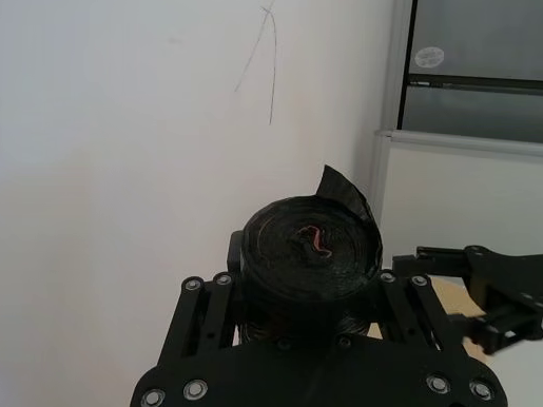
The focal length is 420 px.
[request] Which is farther from the spot the photo was taken from, the surface at (x=116, y=305) or the surface at (x=3, y=345)?
[reply] surface at (x=116, y=305)
[request] What's the distance to the surface at (x=209, y=59) from the camera position (cm)? Leave out the unit.
[reply] 31.2
[request] Need the closer of the surface at (x=503, y=38) and the surface at (x=169, y=34) to the camera.
[reply] surface at (x=169, y=34)
[request] Measure the surface at (x=3, y=345) to the surface at (x=503, y=38), straight line. Report lengths in cm. Leave out the unit.
[reply] 103.2
[request] What's the range from the camera to the surface at (x=6, y=130) (cm)? Leave out the unit.
[reply] 19.1
[request] For this image, is the surface at (x=121, y=43) less than 16 cm away from the camera?
[reply] no
